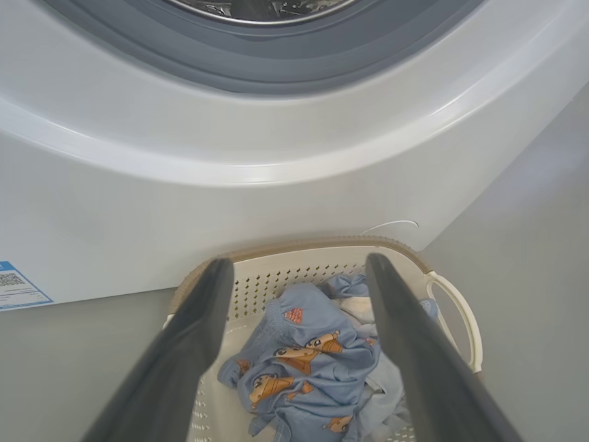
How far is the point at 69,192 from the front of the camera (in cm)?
23.9

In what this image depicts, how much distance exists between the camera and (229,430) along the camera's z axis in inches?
14.54

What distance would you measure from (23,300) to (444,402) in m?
0.42

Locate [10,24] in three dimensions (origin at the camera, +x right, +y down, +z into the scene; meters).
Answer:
(-0.143, -0.098, 0.161)

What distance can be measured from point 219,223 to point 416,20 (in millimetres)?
233

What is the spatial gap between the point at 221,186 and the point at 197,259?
0.419 feet

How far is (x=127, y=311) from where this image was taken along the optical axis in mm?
419

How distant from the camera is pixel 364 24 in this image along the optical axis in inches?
9.18

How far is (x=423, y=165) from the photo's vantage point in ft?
1.07

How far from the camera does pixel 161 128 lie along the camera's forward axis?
238 mm

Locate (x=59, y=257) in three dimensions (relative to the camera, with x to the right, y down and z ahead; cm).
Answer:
(-20.8, 3.2, 30.1)

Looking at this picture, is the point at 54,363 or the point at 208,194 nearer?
the point at 208,194

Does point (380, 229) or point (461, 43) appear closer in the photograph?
point (461, 43)

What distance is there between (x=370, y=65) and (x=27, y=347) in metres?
0.46

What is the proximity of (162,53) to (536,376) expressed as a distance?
600 millimetres

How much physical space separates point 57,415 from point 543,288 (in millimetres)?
711

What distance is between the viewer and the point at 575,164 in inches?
31.45

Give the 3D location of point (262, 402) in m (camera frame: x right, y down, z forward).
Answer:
(-0.031, 0.178, 0.338)

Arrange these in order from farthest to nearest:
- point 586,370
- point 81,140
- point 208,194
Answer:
point 586,370, point 208,194, point 81,140

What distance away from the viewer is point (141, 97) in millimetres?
214

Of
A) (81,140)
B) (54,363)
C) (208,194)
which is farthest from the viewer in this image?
(54,363)

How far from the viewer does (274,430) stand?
1.118ft
